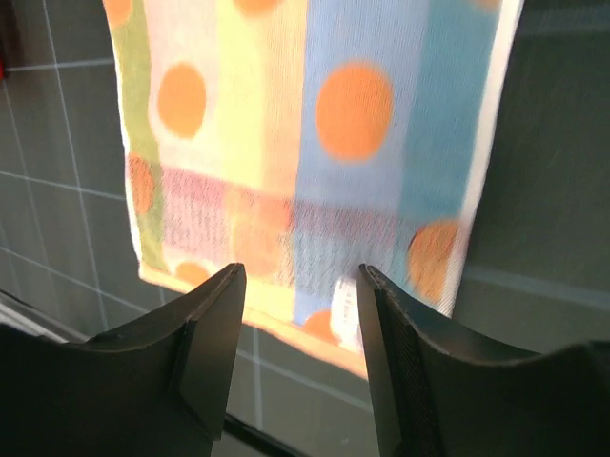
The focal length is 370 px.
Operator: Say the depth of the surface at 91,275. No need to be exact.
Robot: ~39 cm.
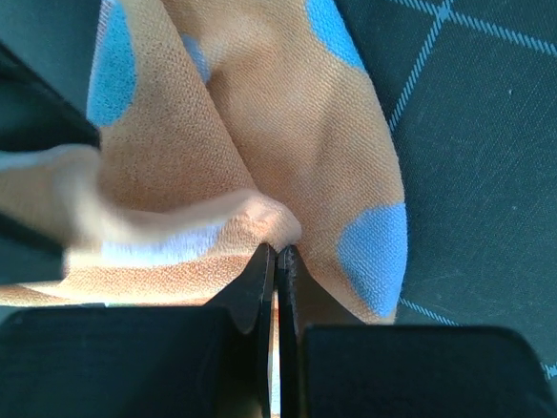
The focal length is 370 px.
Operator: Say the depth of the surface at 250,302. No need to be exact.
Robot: ~9 cm.
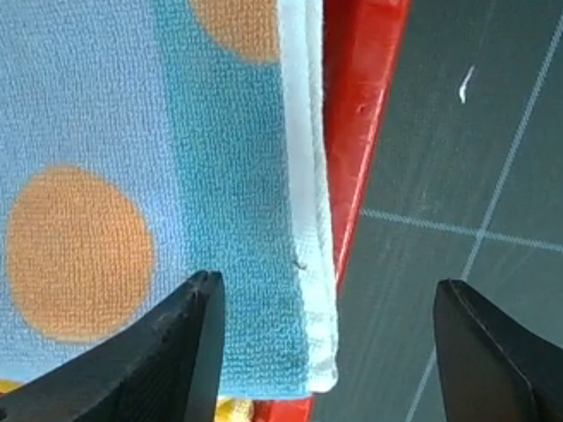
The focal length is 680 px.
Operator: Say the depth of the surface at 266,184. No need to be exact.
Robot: ~16 cm.
